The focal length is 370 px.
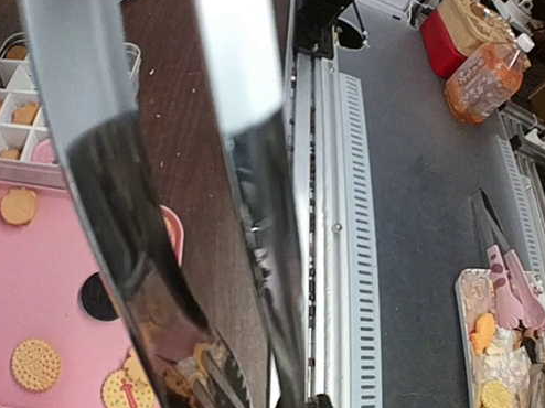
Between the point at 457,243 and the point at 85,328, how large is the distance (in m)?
0.48

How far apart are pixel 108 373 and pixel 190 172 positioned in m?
0.23

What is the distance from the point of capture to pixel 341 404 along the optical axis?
0.34 meters

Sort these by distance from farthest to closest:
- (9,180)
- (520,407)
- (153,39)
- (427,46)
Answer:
(427,46) > (153,39) > (520,407) > (9,180)

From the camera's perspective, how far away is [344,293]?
0.40 m

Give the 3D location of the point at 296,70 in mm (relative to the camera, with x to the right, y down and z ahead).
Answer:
(34, -205, 544)

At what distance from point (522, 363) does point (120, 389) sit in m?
0.49

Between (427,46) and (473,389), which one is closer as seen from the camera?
(473,389)

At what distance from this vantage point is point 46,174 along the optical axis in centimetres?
31.8

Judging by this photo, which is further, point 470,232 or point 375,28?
point 375,28

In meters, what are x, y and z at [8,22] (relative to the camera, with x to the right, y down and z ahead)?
(-0.406, -0.277, 0.426)

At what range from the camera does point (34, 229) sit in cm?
32.5

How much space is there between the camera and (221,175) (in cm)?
42.2

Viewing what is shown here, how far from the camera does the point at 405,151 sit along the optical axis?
0.54 m

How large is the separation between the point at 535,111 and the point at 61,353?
10.372 feet

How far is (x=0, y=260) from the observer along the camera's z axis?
11.81 inches

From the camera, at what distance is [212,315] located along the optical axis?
350 mm

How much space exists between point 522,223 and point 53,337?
0.71 meters

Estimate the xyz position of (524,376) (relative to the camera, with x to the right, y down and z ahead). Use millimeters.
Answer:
(339, 233, 384)

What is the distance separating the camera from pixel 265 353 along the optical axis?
346 millimetres

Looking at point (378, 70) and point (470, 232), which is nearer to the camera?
point (470, 232)

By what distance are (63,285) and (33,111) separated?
18.8 centimetres

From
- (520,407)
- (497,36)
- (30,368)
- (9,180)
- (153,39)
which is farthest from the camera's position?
(497,36)
